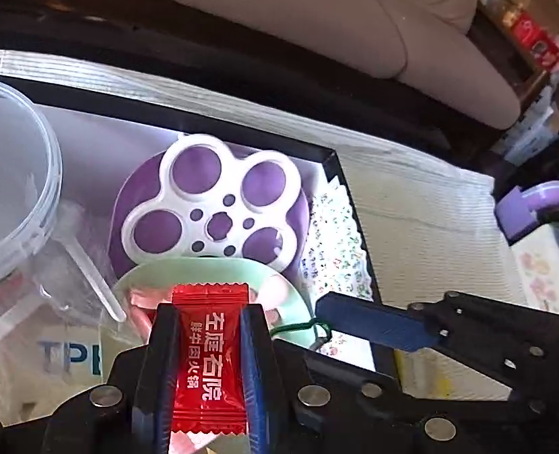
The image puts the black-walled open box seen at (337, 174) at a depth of 259 mm.
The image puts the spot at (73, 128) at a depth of 198 mm.
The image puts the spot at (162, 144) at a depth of 219 mm.
